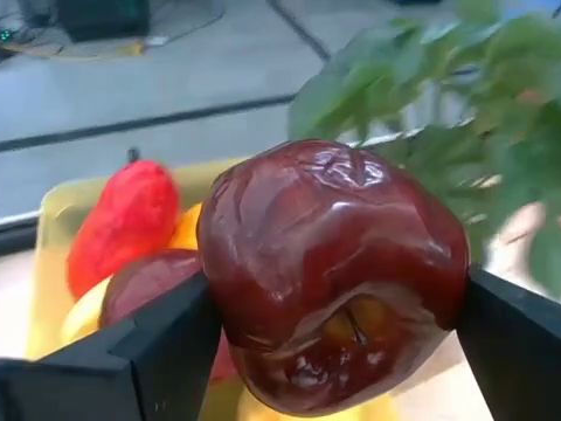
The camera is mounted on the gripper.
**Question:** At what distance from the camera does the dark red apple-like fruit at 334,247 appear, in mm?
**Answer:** 80 mm

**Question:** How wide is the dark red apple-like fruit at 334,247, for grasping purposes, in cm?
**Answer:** 6.2 cm

